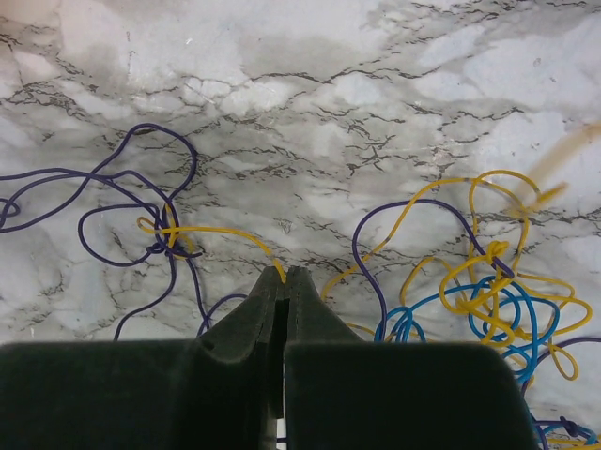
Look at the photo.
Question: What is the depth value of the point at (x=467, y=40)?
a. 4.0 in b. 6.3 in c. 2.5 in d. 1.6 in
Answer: b

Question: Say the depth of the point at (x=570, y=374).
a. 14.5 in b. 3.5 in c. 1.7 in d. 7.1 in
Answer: d

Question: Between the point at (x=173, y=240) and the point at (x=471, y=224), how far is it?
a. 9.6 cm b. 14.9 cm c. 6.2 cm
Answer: b

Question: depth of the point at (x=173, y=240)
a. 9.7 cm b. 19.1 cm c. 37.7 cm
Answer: b

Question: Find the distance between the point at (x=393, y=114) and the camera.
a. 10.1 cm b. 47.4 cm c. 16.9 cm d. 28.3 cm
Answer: c

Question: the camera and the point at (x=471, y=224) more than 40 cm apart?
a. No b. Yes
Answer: a

